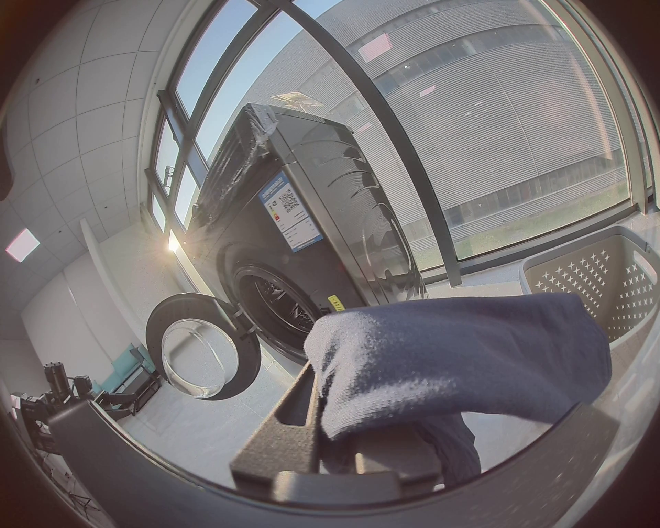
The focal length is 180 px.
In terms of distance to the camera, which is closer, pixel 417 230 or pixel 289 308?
pixel 289 308

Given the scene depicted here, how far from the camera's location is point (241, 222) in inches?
12.42

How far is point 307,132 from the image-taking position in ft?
0.915

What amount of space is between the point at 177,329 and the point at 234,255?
1.259 feet

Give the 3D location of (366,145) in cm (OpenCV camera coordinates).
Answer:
(18.1, -59.5, 79.6)

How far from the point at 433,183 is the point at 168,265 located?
4639 millimetres

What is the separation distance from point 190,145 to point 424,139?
203.3 centimetres

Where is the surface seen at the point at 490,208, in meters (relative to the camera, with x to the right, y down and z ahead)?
(0.807, -0.277, 0.692)

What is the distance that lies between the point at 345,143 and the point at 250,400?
1.268 m

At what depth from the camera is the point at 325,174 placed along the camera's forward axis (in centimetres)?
28.2

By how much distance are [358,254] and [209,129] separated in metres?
1.848

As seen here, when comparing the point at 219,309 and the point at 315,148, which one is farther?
the point at 219,309

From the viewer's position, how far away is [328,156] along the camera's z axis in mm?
309

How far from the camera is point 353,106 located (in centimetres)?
70.5

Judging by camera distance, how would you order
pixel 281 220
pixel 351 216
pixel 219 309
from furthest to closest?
1. pixel 219 309
2. pixel 351 216
3. pixel 281 220

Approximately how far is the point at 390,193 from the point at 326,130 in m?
0.637

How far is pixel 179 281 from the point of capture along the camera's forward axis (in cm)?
317.2

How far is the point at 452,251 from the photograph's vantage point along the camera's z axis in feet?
2.463

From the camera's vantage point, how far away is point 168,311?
1.538 ft

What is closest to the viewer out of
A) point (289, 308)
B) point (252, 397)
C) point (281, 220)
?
point (281, 220)

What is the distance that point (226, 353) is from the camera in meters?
0.520

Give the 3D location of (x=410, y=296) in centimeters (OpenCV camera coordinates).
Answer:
(21.0, 8.7, 44.1)

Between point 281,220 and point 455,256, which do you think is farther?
point 455,256
